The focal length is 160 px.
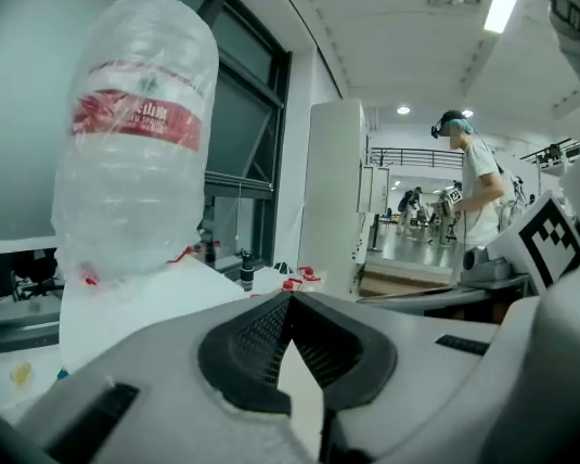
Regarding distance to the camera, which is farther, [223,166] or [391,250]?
[391,250]

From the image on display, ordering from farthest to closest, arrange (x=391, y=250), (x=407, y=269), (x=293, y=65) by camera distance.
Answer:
(x=391, y=250) > (x=407, y=269) > (x=293, y=65)

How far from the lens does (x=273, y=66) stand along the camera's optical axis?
1.197 meters

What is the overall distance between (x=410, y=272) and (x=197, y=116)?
2627 millimetres

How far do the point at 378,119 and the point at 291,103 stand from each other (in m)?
6.184

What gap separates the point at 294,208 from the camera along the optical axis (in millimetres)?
1341

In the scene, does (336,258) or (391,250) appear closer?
(336,258)

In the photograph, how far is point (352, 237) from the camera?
3.813ft

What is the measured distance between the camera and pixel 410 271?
1.961 meters

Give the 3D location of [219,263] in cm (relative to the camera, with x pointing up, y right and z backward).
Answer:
(-28.8, -61.1, -136.8)

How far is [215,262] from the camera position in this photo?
136.8 centimetres

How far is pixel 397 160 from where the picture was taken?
18.661 feet

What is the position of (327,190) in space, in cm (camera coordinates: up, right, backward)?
(31.4, 29.0, -119.5)

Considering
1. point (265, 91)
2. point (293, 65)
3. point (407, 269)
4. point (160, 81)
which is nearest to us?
point (160, 81)

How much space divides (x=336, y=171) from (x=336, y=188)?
0.407 ft

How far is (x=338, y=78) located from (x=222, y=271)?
274.4cm

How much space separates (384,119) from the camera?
502.3 cm

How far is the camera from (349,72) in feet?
5.287

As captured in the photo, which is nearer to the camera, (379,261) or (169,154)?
(169,154)

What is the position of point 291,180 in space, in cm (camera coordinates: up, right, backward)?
(43.3, 0.9, -132.8)

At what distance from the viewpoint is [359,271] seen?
82.01 inches

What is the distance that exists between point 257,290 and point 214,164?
97.6 centimetres

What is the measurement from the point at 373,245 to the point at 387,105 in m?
2.318
